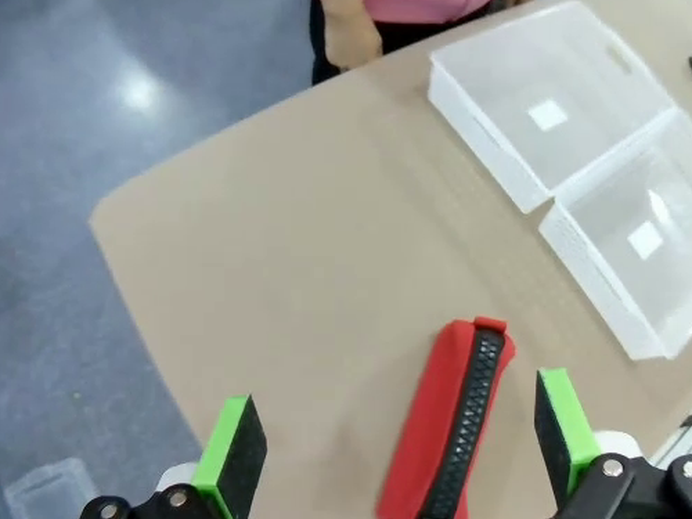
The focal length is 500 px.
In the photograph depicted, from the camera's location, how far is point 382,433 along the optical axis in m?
0.468

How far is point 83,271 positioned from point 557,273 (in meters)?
1.382

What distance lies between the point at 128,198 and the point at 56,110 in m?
1.471

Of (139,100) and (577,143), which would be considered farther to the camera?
(139,100)

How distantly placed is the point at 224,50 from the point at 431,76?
1429 mm

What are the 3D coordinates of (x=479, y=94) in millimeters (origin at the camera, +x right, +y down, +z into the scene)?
(173, -214, 614)

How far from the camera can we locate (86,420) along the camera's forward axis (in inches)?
49.97

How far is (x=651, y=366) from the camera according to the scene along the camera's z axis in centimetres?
50.9

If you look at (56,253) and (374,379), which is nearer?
(374,379)

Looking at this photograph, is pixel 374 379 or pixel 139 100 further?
pixel 139 100

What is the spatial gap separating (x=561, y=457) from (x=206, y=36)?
199.3 centimetres

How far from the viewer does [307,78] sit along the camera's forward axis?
67.95 inches

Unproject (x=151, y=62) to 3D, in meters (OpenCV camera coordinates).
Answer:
(-0.746, -0.746, 1.719)

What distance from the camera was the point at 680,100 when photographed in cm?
66.1

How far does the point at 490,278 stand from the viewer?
0.531m

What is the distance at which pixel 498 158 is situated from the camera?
539 mm

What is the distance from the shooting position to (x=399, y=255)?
0.532m

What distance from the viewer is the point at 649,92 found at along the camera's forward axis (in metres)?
0.582

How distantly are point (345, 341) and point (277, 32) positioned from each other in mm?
1635

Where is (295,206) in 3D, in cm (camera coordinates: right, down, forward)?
(-5.5, -5.7, 54.2)

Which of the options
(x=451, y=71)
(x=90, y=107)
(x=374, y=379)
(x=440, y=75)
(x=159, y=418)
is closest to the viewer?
(x=374, y=379)

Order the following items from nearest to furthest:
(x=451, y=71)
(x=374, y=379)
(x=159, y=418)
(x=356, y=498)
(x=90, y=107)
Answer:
1. (x=356, y=498)
2. (x=374, y=379)
3. (x=451, y=71)
4. (x=159, y=418)
5. (x=90, y=107)

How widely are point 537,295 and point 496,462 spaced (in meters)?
0.189
